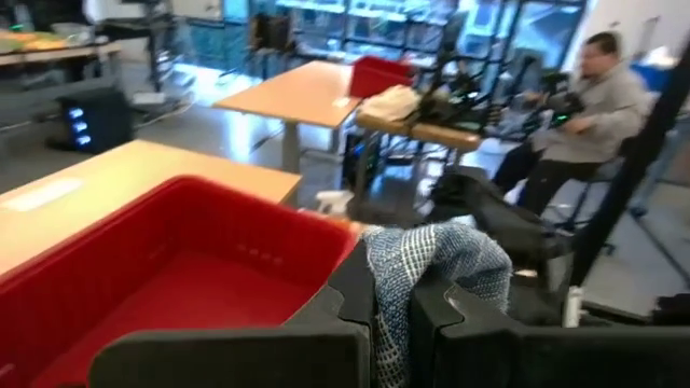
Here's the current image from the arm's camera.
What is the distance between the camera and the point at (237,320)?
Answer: Approx. 0.724 m
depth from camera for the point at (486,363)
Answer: Approx. 0.041 m
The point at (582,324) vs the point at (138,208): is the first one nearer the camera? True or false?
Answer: False
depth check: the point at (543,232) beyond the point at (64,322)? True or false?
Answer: False
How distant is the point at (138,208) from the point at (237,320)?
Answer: Approx. 0.302 m
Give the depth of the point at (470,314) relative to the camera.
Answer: Approx. 0.062 m
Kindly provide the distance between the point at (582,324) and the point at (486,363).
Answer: Approx. 1.028 m
